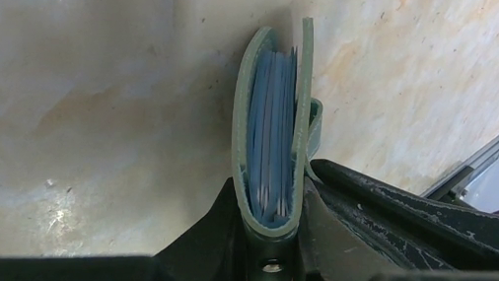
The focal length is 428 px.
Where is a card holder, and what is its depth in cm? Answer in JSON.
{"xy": [272, 126], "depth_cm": 10.9}
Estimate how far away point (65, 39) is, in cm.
9.3
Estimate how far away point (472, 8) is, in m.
0.27
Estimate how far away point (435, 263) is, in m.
0.13
